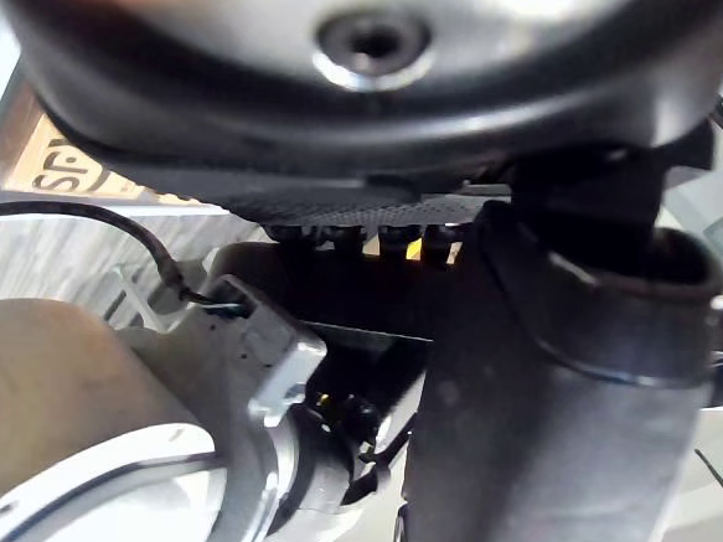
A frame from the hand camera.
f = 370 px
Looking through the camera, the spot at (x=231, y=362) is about 0.133 m away.
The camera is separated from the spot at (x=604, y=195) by 0.052 m.
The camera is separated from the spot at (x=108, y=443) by 0.093 m.
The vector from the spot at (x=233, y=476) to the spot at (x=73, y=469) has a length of 0.048 m.
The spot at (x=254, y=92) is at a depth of 0.046 m.
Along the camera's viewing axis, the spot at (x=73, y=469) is 0.090 m out.
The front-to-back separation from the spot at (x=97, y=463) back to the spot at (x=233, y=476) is 0.031 m.
